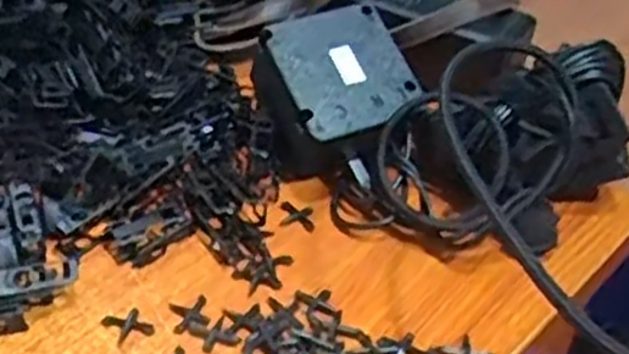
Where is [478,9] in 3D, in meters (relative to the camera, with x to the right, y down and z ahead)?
(0.098, -0.101, 0.529)

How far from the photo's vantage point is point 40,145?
0.453 meters

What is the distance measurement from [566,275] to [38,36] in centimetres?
33.3

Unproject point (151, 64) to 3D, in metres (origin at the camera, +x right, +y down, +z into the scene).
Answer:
(-0.099, -0.068, 0.517)

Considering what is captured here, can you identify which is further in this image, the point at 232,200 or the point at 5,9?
the point at 5,9

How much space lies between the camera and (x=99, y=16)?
1.700 ft

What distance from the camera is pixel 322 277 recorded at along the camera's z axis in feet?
1.402

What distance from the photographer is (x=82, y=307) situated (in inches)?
15.65

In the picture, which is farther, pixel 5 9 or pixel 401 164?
pixel 5 9

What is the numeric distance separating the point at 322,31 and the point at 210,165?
9.9 centimetres

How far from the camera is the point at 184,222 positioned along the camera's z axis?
442 millimetres

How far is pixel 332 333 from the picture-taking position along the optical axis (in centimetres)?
39.6

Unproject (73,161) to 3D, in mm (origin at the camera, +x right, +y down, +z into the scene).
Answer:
(-125, -8, 440)

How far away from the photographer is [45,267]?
40.7 cm

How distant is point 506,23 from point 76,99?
270 millimetres

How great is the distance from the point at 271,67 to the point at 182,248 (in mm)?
114

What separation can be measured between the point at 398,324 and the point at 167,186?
0.463 feet

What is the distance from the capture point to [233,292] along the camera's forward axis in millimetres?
413

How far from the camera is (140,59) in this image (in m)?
0.513

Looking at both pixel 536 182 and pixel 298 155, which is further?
pixel 298 155

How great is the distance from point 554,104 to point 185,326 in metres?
0.215
